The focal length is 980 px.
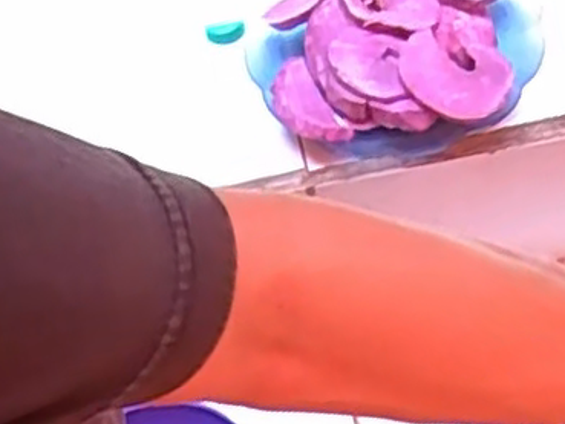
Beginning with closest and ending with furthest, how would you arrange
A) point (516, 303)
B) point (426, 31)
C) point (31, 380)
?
1. point (31, 380)
2. point (516, 303)
3. point (426, 31)

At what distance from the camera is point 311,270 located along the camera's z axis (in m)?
0.276

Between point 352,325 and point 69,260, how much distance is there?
92mm

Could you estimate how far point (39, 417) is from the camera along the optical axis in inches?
9.26

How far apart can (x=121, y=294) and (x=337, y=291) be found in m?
0.067

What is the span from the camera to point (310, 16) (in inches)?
24.34

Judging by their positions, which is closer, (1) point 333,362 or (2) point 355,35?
(1) point 333,362

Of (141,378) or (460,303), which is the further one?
(460,303)

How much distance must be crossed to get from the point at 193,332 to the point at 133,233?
1.17 inches

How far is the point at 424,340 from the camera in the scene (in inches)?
11.69

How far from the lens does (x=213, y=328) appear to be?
10.14 inches

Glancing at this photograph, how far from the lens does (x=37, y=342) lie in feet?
0.738

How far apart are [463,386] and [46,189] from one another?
14.9 cm

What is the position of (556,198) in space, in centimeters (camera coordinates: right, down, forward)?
(19.9, -1.0, 70.0)

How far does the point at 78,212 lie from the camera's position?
0.243 m

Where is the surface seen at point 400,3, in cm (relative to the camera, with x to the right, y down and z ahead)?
(7.4, -13.0, 61.4)

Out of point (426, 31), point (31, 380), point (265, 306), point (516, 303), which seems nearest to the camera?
point (31, 380)

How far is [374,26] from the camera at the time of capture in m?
0.599

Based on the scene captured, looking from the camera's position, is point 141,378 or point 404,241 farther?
point 404,241

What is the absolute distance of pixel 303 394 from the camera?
0.995ft

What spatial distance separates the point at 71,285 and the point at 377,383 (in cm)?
11.5

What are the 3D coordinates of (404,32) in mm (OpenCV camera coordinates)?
(75, -108, 595)

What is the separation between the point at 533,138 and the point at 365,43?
12.5cm
